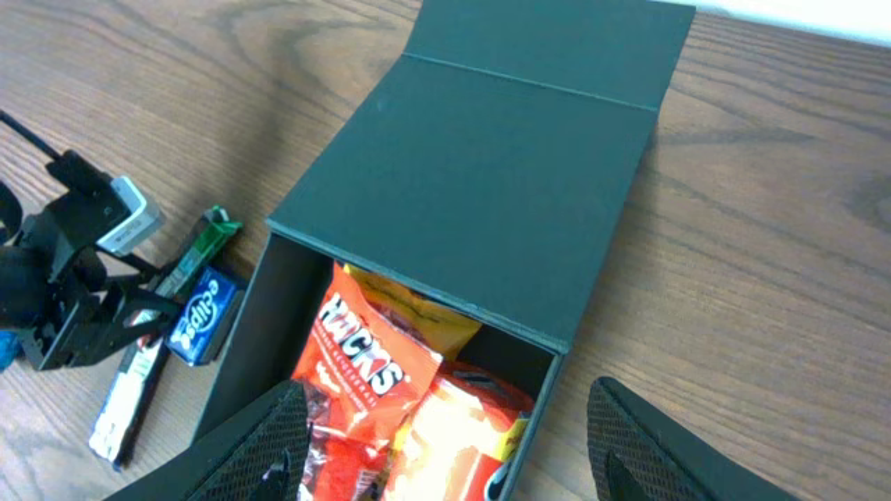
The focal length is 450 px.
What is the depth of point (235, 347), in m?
0.296
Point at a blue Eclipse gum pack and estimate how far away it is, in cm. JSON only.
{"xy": [196, 338], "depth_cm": 36.9}
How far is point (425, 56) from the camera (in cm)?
35.8
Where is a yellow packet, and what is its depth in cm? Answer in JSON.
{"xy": [415, 313], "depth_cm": 31.0}
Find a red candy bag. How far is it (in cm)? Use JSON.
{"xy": [366, 369], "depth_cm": 27.4}
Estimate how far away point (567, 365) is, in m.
0.301
